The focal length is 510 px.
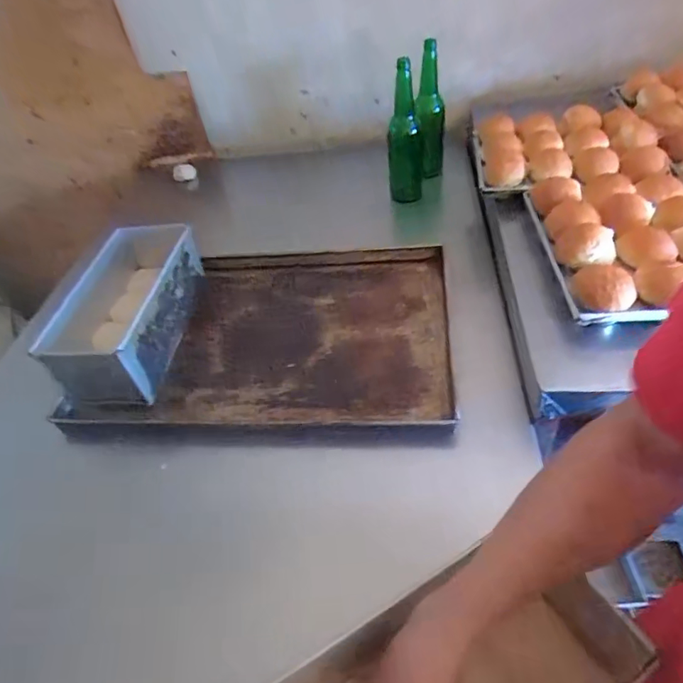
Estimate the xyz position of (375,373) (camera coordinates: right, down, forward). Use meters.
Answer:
(0.051, 0.049, 0.769)

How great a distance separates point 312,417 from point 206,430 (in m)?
0.151

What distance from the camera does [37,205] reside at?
141.7 centimetres

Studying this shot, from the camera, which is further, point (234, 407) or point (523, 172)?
point (523, 172)

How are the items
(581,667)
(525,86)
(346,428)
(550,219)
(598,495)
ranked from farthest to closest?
1. (525,86)
2. (550,219)
3. (346,428)
4. (581,667)
5. (598,495)

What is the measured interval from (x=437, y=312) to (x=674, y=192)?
41.1cm

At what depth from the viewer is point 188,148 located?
4.531 ft

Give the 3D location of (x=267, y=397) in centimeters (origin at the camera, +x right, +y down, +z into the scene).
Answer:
(-11.3, 8.6, 76.9)

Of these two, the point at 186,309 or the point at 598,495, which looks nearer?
the point at 598,495

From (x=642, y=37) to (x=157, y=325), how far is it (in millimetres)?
1326

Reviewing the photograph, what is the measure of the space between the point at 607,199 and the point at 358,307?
0.427 metres

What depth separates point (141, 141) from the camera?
4.426 ft

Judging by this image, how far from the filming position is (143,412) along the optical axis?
75.6cm

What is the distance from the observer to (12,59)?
3.908ft

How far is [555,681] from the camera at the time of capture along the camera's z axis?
0.450 metres

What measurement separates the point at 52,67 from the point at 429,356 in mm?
1132

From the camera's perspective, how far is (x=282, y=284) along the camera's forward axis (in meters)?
0.945

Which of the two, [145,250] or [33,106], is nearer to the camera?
[145,250]

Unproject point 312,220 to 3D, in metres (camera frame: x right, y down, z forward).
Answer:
(-0.091, -0.375, 1.570)

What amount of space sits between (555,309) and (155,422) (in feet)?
2.188

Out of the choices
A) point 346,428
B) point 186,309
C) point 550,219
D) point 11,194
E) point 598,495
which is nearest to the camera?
point 598,495

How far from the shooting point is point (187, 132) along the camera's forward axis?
52.30 inches

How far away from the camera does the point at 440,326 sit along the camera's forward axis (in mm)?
841
